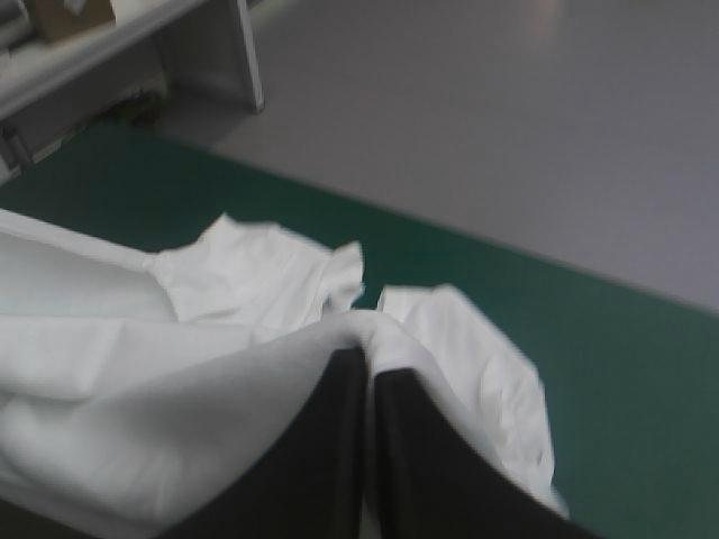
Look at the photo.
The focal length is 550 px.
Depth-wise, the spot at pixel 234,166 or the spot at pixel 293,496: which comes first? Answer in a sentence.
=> Comparing how far the spot at pixel 234,166 and the spot at pixel 293,496 are from the camera, the nearer is the spot at pixel 293,496.
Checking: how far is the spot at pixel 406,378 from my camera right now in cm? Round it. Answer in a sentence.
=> From the lens, the spot at pixel 406,378 is about 10 cm away.
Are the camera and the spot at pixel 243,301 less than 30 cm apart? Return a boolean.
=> False
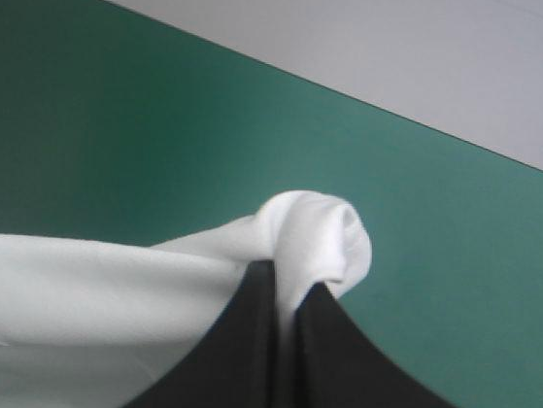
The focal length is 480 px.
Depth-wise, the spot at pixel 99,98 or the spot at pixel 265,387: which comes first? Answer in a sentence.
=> Comparing how far the spot at pixel 99,98 and the spot at pixel 265,387 are from the camera, the nearer is the spot at pixel 265,387.
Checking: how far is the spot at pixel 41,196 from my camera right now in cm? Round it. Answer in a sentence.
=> From the lens, the spot at pixel 41,196 is about 48 cm away.
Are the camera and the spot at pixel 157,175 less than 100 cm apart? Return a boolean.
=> True
